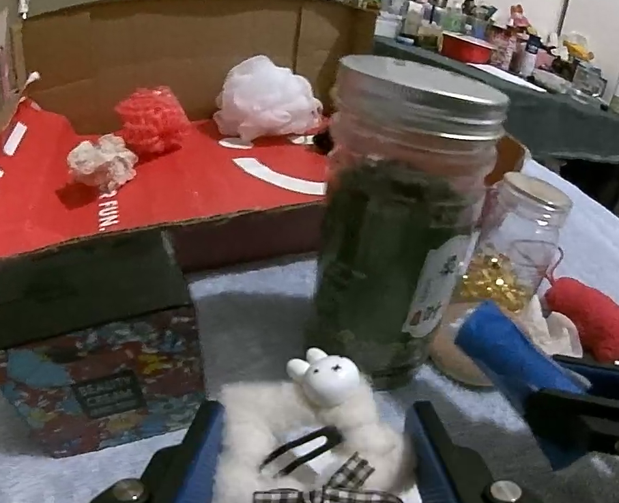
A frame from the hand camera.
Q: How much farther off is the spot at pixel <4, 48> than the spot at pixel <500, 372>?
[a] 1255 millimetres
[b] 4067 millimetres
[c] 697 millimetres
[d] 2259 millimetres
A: c
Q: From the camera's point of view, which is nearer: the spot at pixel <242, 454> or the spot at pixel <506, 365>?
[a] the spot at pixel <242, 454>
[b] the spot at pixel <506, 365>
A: a
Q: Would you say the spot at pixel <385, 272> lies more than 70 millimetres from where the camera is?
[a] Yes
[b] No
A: a
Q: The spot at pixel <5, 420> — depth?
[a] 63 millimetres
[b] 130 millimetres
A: b
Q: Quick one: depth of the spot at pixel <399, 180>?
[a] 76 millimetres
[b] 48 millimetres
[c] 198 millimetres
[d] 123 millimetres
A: d
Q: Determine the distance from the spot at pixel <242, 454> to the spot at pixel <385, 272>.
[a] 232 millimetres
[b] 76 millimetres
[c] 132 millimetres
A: b
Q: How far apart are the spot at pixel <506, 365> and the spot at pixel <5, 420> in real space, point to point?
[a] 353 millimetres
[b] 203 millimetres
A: b
